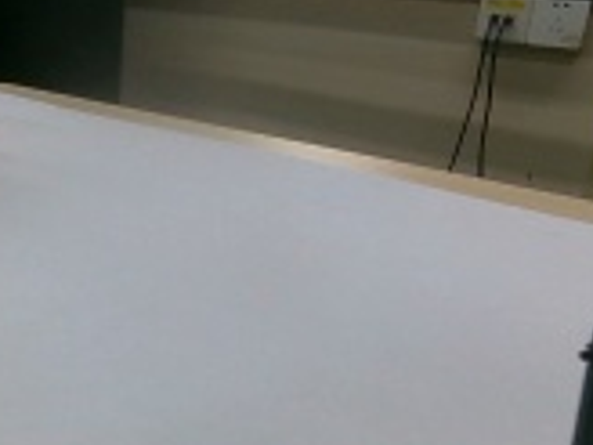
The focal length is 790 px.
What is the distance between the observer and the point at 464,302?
343 mm

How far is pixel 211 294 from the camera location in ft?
1.08

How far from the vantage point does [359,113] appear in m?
1.69

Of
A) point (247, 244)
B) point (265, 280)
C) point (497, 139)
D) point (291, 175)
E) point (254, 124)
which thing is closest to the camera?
point (265, 280)

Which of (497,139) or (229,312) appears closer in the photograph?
(229,312)

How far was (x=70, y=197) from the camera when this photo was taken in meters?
0.42

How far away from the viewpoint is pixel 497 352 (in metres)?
0.31

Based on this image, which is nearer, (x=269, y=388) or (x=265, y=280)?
(x=269, y=388)

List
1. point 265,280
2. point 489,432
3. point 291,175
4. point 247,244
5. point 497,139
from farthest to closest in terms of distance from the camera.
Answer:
point 497,139, point 291,175, point 247,244, point 265,280, point 489,432

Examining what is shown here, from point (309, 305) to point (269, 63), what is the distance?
1477 mm

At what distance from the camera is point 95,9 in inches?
43.95

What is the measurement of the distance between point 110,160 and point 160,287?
0.17 meters

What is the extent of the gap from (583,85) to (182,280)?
50.84 inches

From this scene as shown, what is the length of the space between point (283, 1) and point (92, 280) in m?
1.45

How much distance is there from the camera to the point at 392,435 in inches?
9.88

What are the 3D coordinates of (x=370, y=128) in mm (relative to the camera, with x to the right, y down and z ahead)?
(140, -187, 1685)

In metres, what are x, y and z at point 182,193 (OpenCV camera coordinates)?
(-0.063, -0.016, 0.435)

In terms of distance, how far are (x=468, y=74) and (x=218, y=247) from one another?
1.27 meters

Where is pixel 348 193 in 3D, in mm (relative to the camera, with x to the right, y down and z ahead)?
(27, -15, 455)

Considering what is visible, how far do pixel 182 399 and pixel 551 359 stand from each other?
0.450 ft

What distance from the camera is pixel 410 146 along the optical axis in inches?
65.06

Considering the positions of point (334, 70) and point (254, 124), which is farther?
point (254, 124)

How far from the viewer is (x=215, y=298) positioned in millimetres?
325
